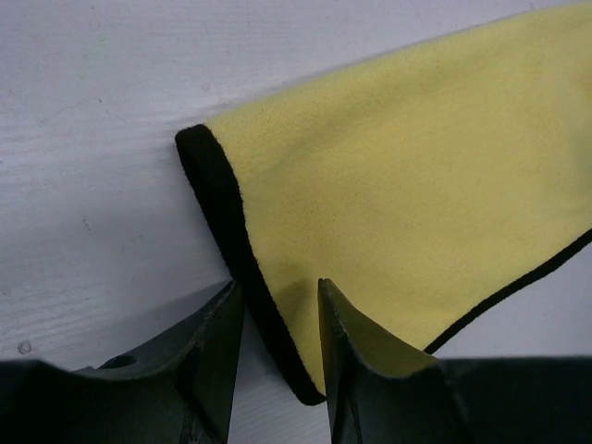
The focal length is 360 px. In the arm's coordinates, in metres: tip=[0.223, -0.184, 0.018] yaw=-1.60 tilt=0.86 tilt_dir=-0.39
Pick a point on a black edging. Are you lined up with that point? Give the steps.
Black edging: at (208, 170)
Going straight down, the gripper lands at: (276, 281)
Offset right in the image ≈ -0.029 m
Offset up in the image ≈ 0.044 m
Image right, in the arm's axes = (cos(yaw), sin(yaw)) = (cos(-1.60), sin(-1.60)) = (-0.029, -1.000)
Image up, in the arm's axes = (-sin(yaw), cos(yaw)) = (1.000, -0.029)
Move = offset right × image right + offset up × image up = -0.029 × (-0.029, -1.000) + 0.044 × (1.000, -0.029) = (0.045, 0.028) m
New position = tip + move = (0.223, -0.184) + (0.045, 0.028) = (0.268, -0.156) m
Distance to move = √(0.045² + 0.028²) = 0.053 m
Lined up (within 0.02 m)? 0.053 ≥ 0.02, so no
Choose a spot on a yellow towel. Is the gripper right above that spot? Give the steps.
Yellow towel: at (418, 176)
Going straight down, the gripper lands at: (276, 281)
Offset right in the image ≈ 0.079 m
Offset up in the image ≈ 0.047 m
Image right, in the arm's axes = (cos(yaw), sin(yaw)) = (cos(-1.60), sin(-1.60)) = (-0.029, -1.000)
Image up, in the arm's axes = (-sin(yaw), cos(yaw)) = (1.000, -0.029)
Move = offset right × image right + offset up × image up = 0.079 × (-0.029, -1.000) + 0.047 × (1.000, -0.029) = (0.045, -0.080) m
New position = tip + move = (0.223, -0.184) + (0.045, -0.080) = (0.268, -0.264) m
Distance to move = √(0.045² + (-0.080)²) = 0.092 m
Lined up (within 0.02 m)? 0.092 ≥ 0.02, so no
